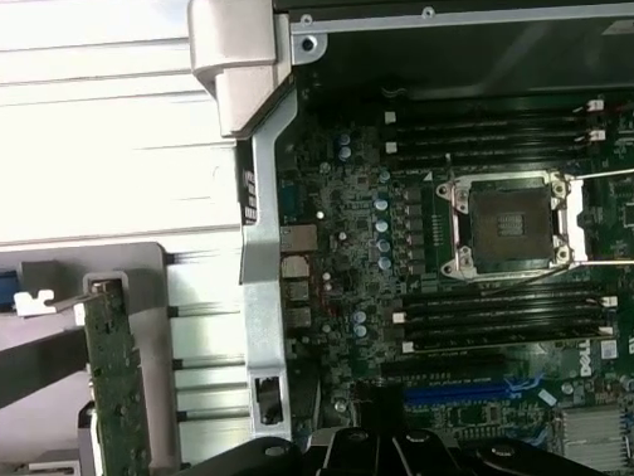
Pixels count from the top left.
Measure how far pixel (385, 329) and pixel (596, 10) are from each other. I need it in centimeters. 22.8 cm
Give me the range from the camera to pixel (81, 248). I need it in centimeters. 37.4 cm
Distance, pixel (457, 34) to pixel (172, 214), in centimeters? 24.2 cm
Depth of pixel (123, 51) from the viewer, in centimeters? 37.7 cm
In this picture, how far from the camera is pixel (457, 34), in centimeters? 21.6 cm
